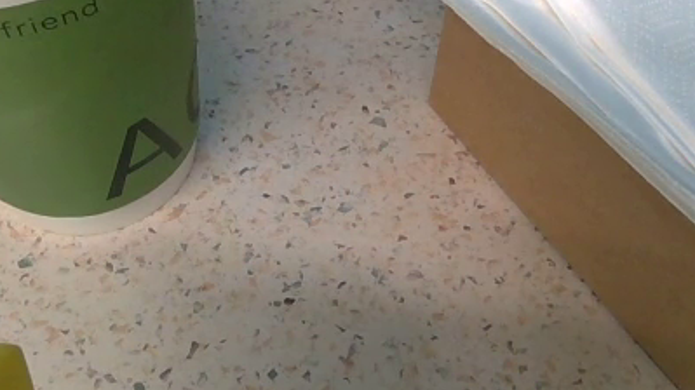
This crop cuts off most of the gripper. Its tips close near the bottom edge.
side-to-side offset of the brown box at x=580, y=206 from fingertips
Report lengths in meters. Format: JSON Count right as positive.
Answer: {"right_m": 0.056}
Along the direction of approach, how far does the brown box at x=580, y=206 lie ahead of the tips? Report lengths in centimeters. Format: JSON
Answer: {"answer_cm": 7.9}
